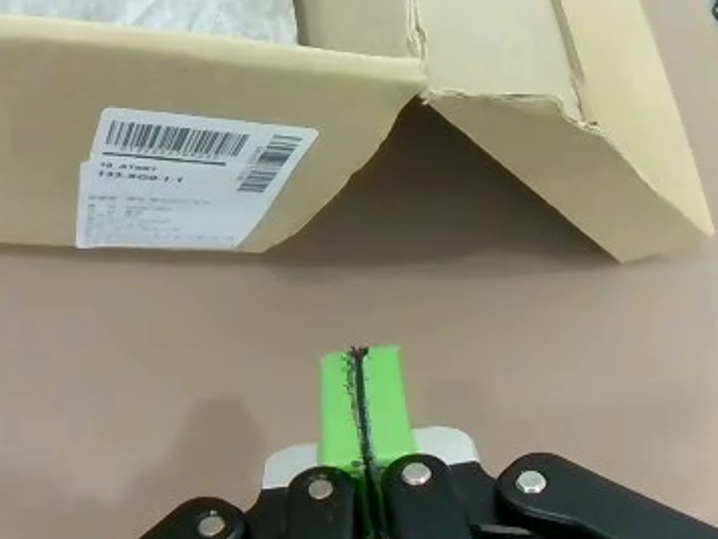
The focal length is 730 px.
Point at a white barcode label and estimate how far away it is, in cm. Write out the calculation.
Pixel: (177, 181)
Edge pixels: (80, 176), (278, 192)
Span in the image = sqrt((278 - 80)^2 + (192 - 176)^2) = 199 px
Actual span: about 5.1 cm
Distance from the camera = focal length * actual span / span in the image = 730 * 5.1 / 199 = 18.7 cm
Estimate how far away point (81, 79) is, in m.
0.133
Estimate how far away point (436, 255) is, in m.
0.282
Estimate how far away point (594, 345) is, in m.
0.295
